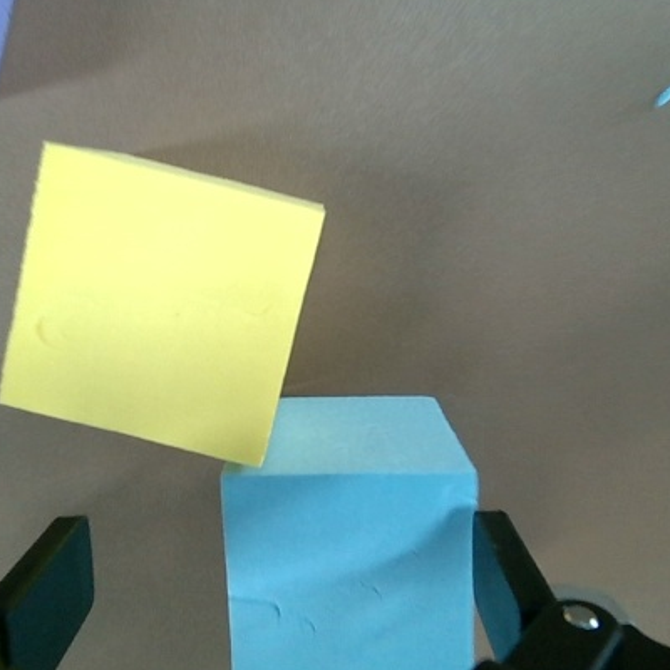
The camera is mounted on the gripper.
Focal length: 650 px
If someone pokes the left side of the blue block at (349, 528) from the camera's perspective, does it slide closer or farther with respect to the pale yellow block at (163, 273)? Farther.
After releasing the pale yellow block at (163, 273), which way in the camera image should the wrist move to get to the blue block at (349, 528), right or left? Right.
